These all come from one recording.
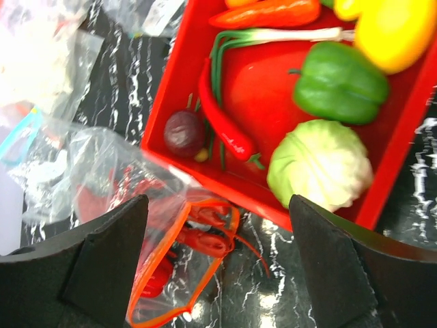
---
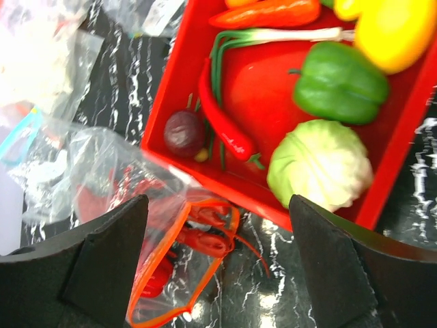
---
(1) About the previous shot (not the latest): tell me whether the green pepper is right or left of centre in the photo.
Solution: Right.
